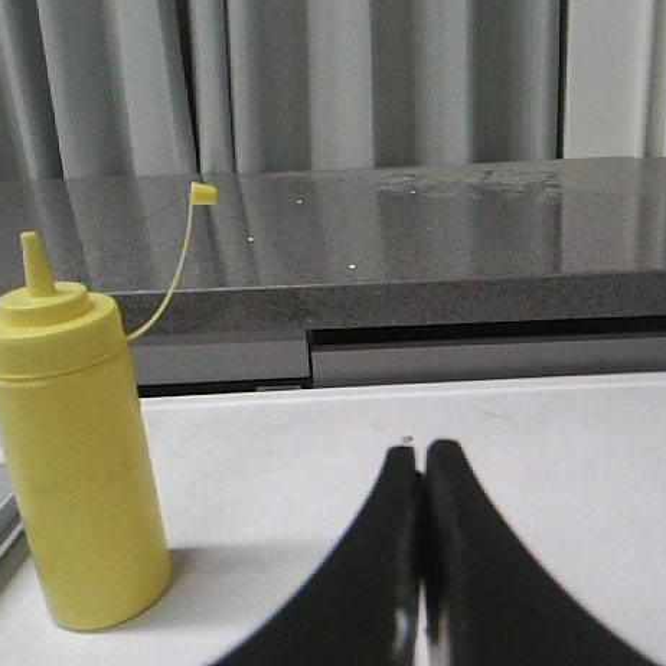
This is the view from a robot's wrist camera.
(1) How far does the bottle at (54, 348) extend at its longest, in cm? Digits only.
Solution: 20.0
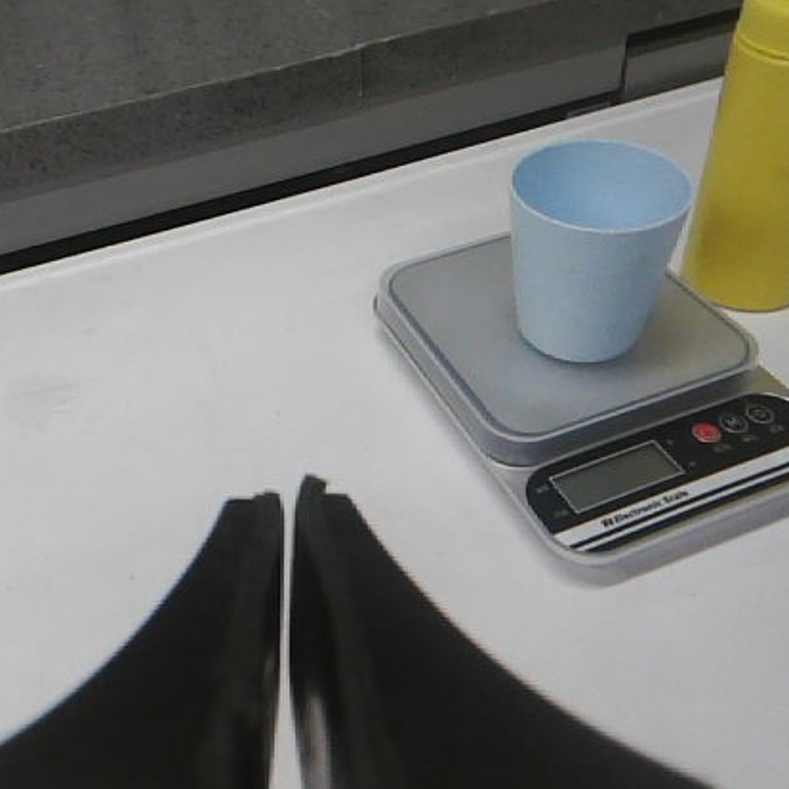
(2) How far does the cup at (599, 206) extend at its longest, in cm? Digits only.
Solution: 10.1
